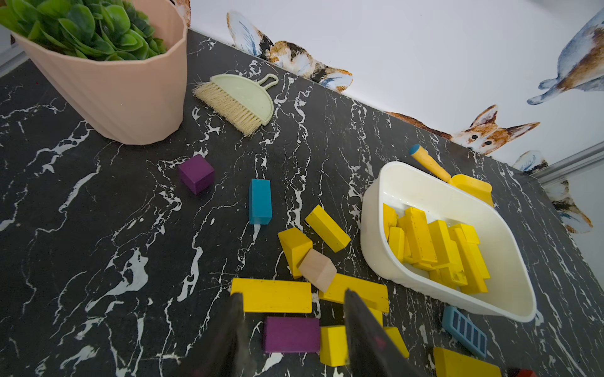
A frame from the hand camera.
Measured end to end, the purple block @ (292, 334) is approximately 5.9 cm.
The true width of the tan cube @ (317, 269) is 3.9 cm.
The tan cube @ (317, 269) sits 23.5 cm from the camera.
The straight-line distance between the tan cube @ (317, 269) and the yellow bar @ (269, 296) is 5.8 cm.
